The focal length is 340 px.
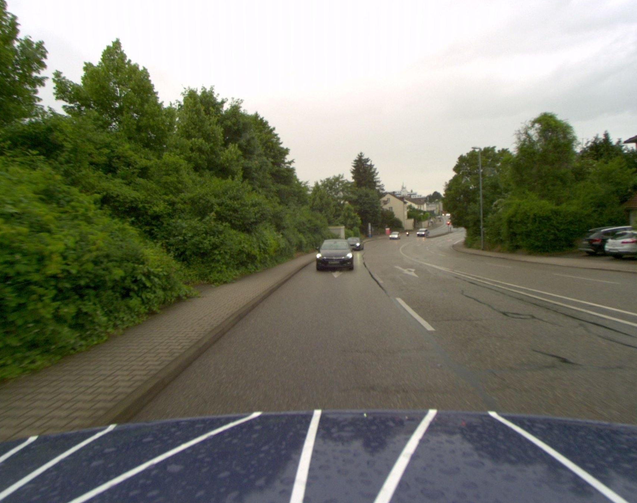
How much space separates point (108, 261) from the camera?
17.3 feet

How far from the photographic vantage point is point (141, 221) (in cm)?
1234

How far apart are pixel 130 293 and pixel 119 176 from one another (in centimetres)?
821

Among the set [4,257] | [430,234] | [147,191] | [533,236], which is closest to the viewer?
[4,257]

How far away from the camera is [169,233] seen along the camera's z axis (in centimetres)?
1235

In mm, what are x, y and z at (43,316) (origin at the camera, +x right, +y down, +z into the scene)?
(-3282, 775, 4091)

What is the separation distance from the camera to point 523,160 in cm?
2667

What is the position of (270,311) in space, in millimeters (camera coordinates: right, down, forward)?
(-1120, 1378, 7950)

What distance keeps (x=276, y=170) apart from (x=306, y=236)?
9872mm

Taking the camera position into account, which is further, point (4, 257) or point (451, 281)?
point (451, 281)

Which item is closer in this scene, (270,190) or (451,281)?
(451,281)

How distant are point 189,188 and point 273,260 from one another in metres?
6.02

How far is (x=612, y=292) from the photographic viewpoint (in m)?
9.74

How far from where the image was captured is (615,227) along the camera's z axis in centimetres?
2178

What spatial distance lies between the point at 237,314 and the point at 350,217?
6014 cm

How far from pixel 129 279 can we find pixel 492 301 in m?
8.38

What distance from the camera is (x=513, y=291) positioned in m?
10.2

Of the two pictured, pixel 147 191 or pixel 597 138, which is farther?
pixel 597 138

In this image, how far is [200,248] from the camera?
1131 cm

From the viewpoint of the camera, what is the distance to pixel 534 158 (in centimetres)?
2621

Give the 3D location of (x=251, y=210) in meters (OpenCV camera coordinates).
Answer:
(-2.93, -1.77, 14.69)

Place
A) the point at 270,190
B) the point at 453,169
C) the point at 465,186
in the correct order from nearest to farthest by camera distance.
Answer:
the point at 270,190 → the point at 465,186 → the point at 453,169

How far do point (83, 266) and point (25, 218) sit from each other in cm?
98
